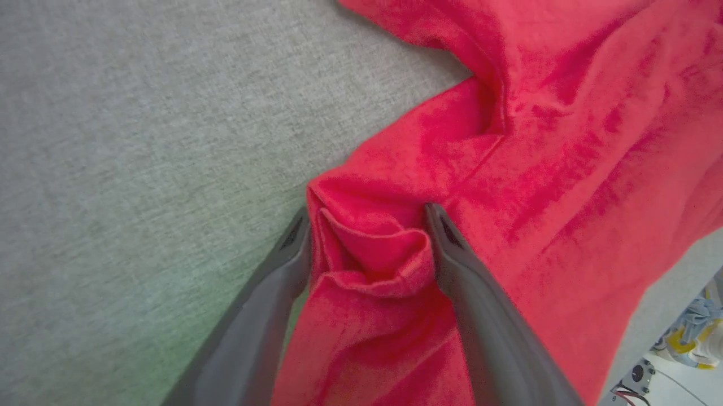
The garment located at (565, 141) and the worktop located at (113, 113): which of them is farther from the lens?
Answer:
the garment
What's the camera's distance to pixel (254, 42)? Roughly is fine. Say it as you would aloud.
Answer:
nine centimetres
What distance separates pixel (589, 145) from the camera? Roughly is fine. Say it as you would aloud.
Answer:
thirteen centimetres
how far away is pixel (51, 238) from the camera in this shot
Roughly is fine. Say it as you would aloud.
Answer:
eight centimetres
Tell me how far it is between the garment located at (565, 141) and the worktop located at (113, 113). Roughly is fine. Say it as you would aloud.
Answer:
seventeen centimetres
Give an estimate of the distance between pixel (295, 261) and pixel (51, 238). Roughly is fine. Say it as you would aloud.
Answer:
seven centimetres
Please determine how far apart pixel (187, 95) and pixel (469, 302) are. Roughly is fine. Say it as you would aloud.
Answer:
ten centimetres
